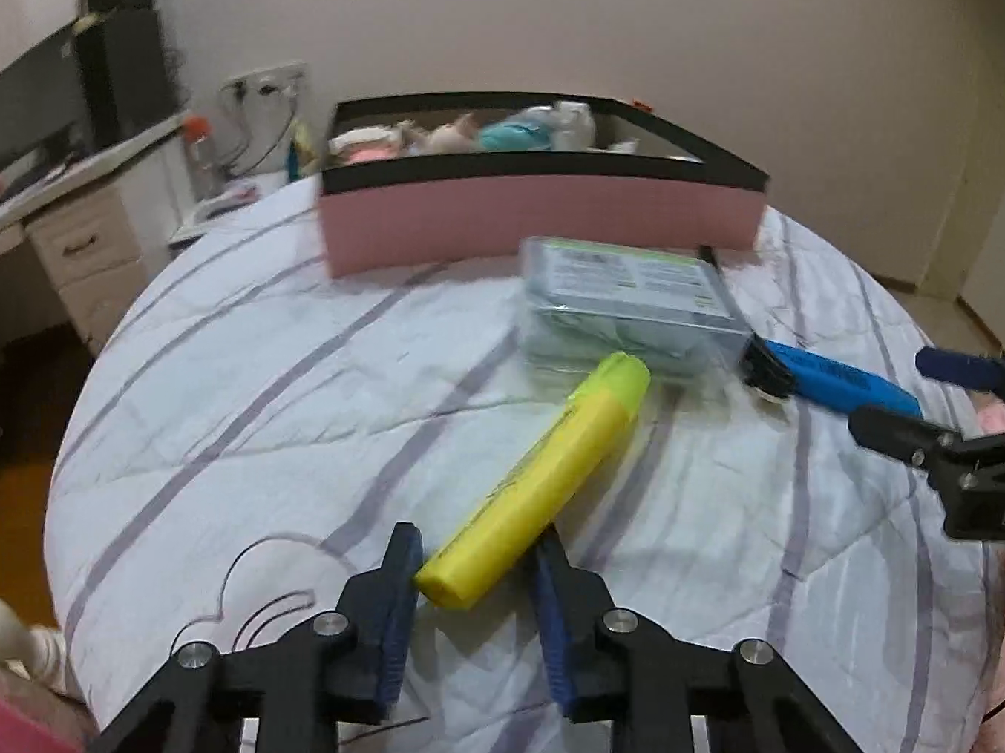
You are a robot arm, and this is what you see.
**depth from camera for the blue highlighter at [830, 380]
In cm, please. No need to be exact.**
16 centimetres or so.

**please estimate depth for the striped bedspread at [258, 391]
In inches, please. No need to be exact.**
Maybe 6 inches.

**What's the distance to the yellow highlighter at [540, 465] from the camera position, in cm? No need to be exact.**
11 centimetres or so.

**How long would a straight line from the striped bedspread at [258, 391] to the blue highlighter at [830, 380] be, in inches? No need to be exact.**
The distance is about 9 inches.

